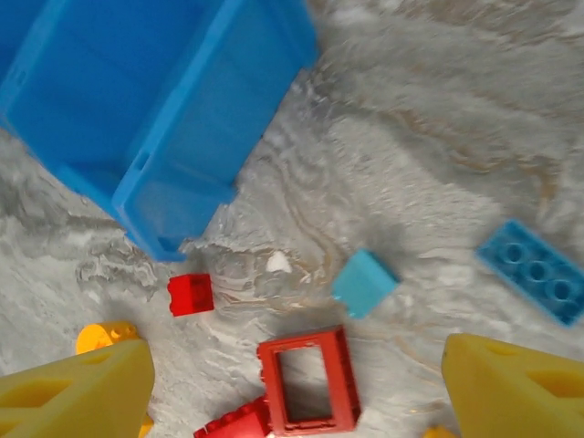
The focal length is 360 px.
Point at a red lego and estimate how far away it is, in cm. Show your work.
Position in the image: (345, 405)
Opposite edges: (266, 395), (353, 376)
Apparent size = sqrt((353 - 266)^2 + (395 - 376)^2) = 89 px
Actual size ≈ 6.2 cm
Distance from the camera = focal length * actual size / apparent size = 360 * 6.2 / 89 = 25.1 cm
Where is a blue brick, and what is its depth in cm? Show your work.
Position in the image: (534, 268)
Opposite edges: (521, 292), (554, 249)
Apparent size = sqrt((554 - 521)^2 + (292 - 249)^2) = 54 px
Actual size ≈ 3.2 cm
Distance from the camera = focal length * actual size / apparent size = 360 * 3.2 / 54 = 21.3 cm
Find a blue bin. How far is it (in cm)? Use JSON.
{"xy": [144, 100], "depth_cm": 35.4}
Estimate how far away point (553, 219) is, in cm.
23.3
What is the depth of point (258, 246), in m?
0.301
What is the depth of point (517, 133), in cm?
24.7
